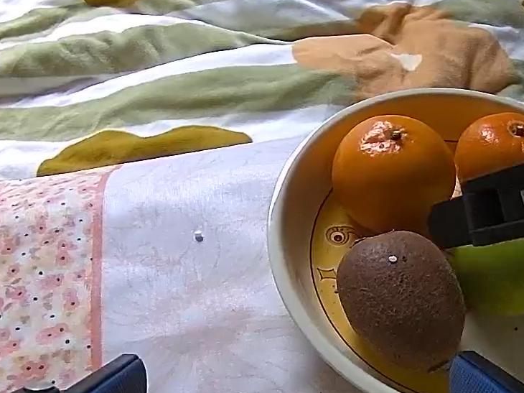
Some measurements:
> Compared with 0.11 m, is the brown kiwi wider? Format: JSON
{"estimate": false}
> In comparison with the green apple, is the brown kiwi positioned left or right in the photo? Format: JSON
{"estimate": "left"}
